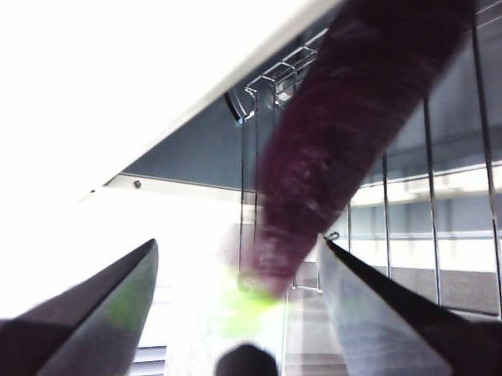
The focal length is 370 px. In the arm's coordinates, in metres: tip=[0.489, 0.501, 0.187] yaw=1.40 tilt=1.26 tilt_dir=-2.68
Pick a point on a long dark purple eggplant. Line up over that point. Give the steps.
Long dark purple eggplant: at (395, 34)
Spot straight below the gripper: (487, 292)
Offset right in the image ≈ 0.061 m, ignoring height (the point only appears left of the landing spot because of the viewpoint)
Offset up in the image ≈ 0.063 m
Image right, in the arm's axes = (cos(yaw), sin(yaw)) = (cos(1.40), sin(1.40)) = (0.170, 0.985)
Image up, in the arm's axes = (-sin(yaw), cos(yaw)) = (-0.985, 0.170)
Move = offset right * image right + offset up * image up = 0.061 * (0.170, 0.985) + 0.063 * (-0.985, 0.170) = (-0.052, 0.071) m
New position = tip + move = (0.489, 0.501) + (-0.052, 0.071) = (0.437, 0.572) m
Distance to move = sqrt((-0.052)^2 + 0.071^2) = 0.088 m
Lined up to begin with (within 0.02 m)? 0.088 >= 0.02, so no
